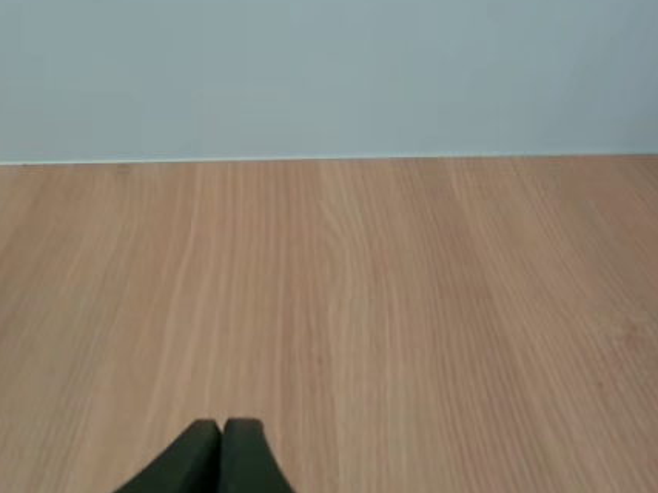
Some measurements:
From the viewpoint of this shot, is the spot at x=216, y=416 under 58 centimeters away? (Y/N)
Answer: Y.
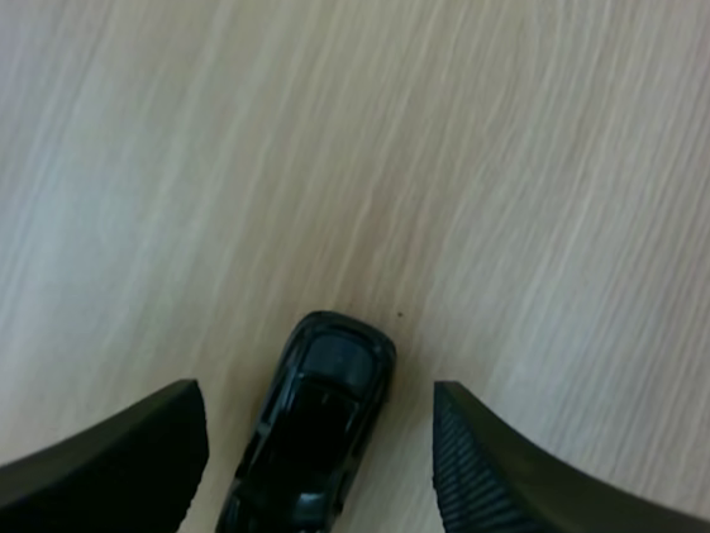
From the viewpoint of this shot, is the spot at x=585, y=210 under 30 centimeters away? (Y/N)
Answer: Y.
